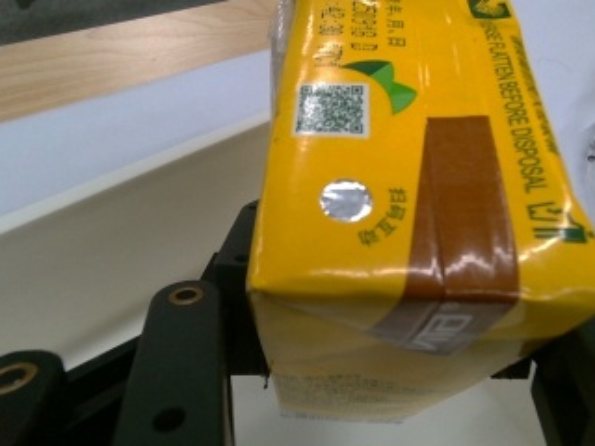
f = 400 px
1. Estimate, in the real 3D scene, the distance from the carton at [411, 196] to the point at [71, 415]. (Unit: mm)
approx. 65 mm
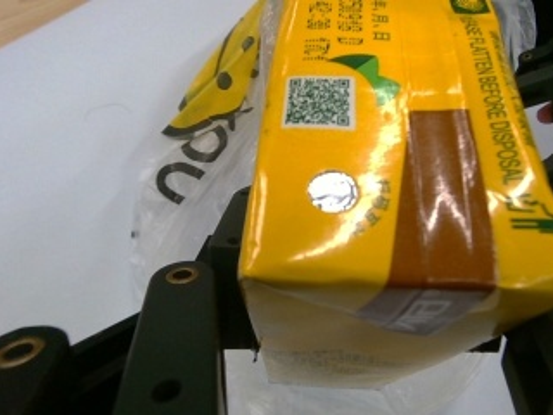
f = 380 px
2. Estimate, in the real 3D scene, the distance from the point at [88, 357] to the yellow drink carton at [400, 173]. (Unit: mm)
approx. 65 mm
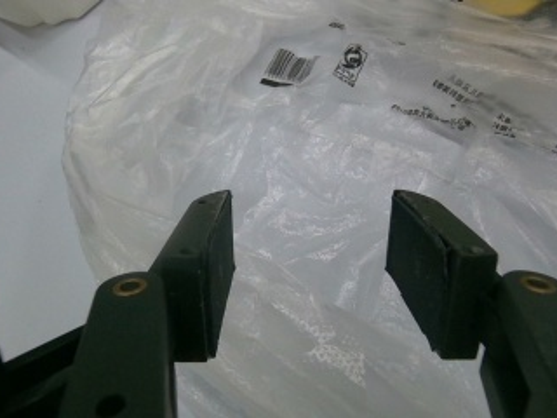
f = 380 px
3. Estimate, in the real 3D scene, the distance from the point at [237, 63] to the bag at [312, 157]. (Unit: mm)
approx. 91 mm
